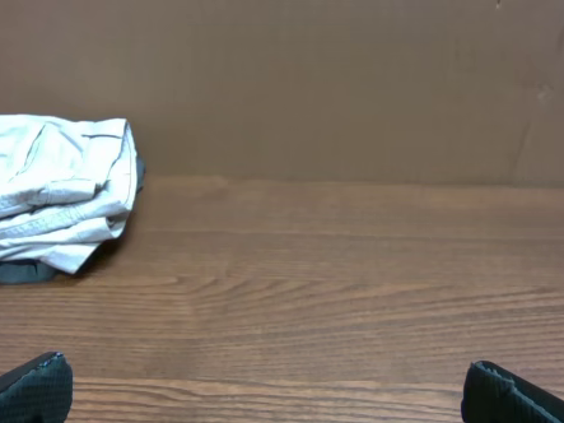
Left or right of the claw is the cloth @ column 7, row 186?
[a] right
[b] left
b
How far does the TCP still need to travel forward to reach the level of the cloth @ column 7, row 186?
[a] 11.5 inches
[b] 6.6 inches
a
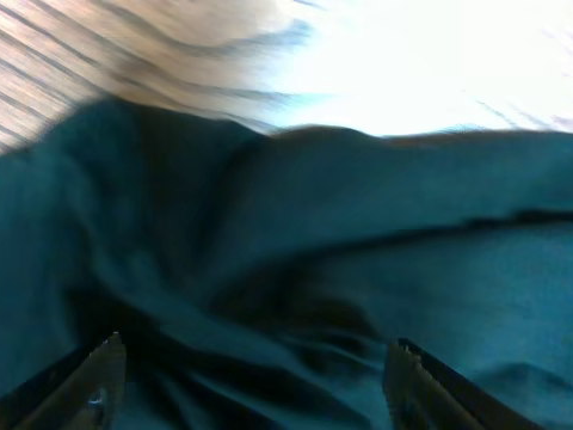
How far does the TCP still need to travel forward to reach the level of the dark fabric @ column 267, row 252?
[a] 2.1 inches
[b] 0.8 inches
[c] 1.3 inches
c
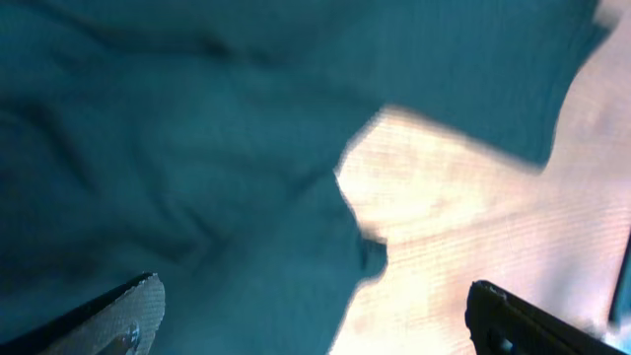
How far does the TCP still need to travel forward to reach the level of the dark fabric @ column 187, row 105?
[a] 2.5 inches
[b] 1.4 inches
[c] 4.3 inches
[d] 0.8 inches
c
